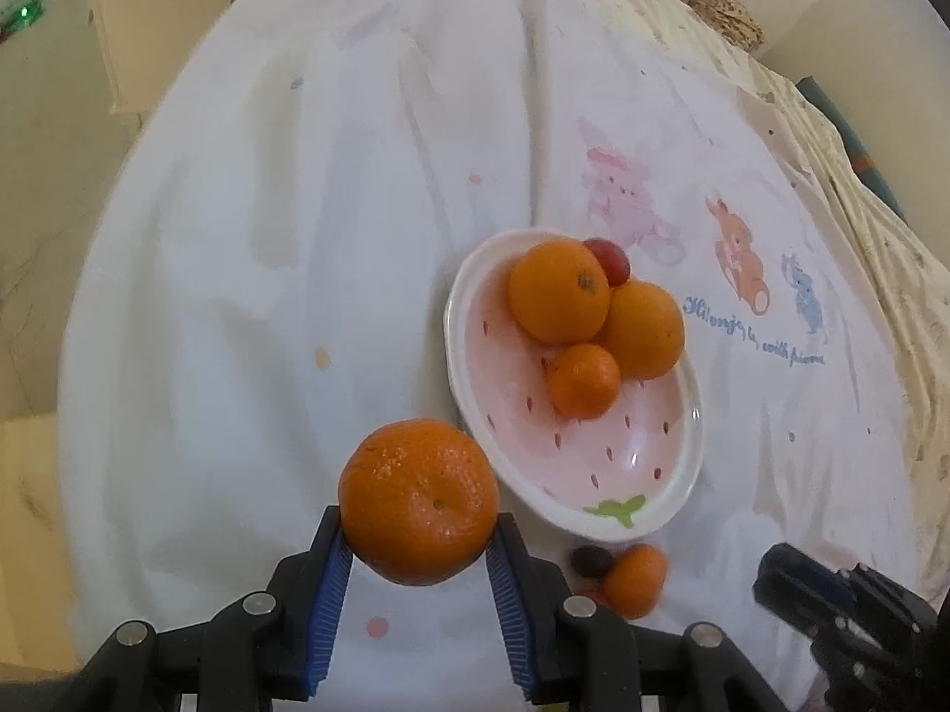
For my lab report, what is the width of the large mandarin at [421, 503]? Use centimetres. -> 4.1 centimetres
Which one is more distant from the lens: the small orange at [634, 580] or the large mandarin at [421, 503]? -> the small orange
